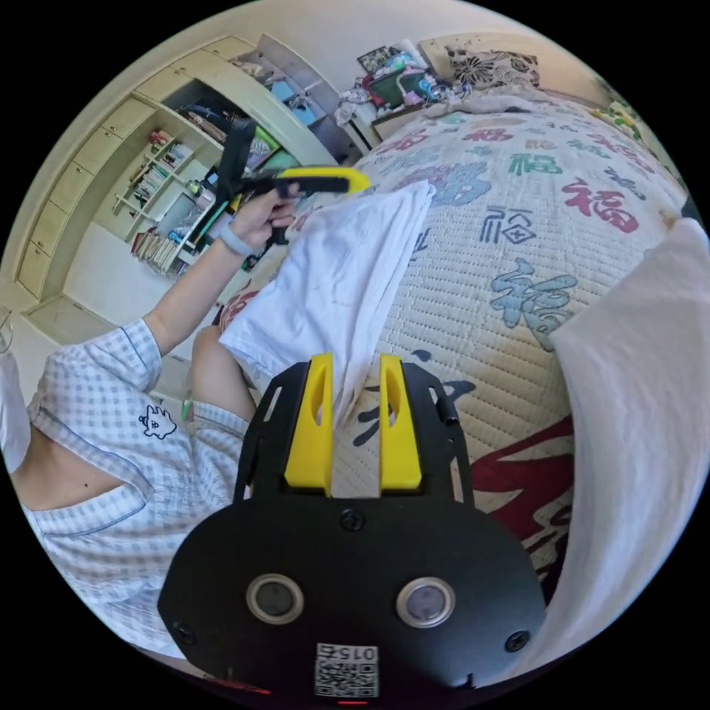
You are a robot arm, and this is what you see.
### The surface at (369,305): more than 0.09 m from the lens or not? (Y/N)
Y

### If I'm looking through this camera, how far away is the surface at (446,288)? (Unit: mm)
Maybe 183 mm.

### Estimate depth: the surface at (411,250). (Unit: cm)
The surface at (411,250) sits about 22.7 cm away.

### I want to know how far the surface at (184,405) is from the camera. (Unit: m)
1.262 m or so.

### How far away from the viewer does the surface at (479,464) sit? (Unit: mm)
I'd say 117 mm.

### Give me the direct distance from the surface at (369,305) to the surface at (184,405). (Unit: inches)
About 68.9 in apart.

